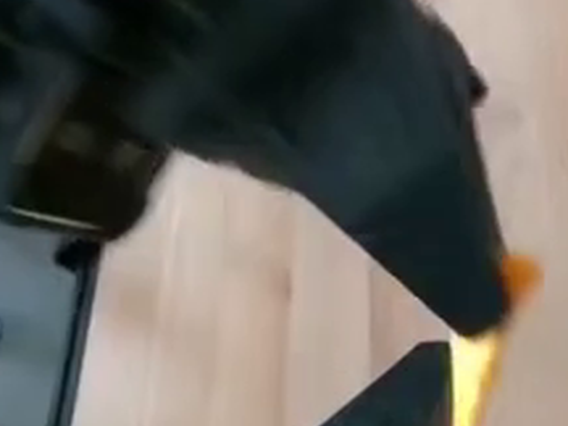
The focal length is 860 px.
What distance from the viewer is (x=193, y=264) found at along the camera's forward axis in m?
0.486

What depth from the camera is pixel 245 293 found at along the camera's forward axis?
0.444 m

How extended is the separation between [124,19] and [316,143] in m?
0.043

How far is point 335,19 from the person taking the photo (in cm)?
17.6

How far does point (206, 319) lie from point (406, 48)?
0.300 metres

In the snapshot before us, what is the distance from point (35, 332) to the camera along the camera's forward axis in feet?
7.344

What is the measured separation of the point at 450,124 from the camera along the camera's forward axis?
6.82 inches

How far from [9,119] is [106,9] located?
4.9 centimetres

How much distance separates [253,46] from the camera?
0.564 ft

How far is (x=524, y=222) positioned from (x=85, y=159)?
7.44 inches

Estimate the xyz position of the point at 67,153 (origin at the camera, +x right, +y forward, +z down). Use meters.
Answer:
(-0.049, 0.221, -0.013)

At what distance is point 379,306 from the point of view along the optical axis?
1.235ft

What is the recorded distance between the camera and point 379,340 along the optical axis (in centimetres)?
36.6

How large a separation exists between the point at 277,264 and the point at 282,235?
1.7 cm

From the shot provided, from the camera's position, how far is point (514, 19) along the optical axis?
416 millimetres

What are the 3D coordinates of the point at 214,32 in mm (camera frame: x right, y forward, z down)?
(-12, 174, -34)

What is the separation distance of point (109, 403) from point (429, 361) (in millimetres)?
398

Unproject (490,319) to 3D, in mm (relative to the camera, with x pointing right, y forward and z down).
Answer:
(43, 173, 22)
